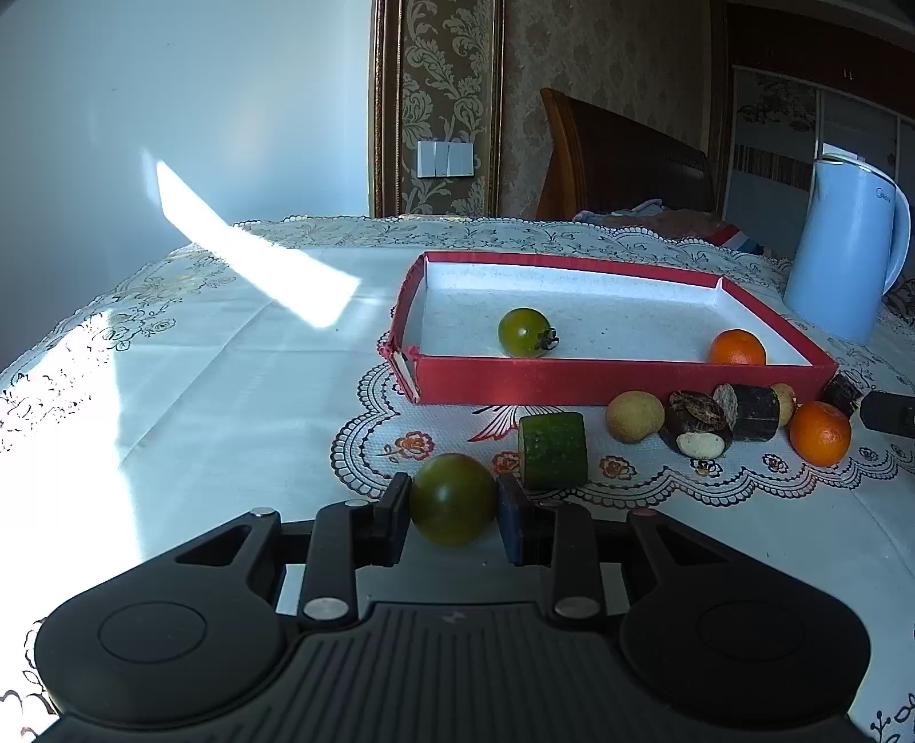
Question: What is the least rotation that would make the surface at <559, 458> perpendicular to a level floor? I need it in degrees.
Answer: 19°.

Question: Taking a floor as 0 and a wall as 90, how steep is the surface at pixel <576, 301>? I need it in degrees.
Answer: 4°.

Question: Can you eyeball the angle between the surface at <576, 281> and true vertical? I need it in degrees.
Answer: 15°.

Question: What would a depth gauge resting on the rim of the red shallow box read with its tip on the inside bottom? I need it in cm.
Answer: 3.1 centimetres.

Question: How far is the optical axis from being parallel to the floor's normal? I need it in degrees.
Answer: 59°.

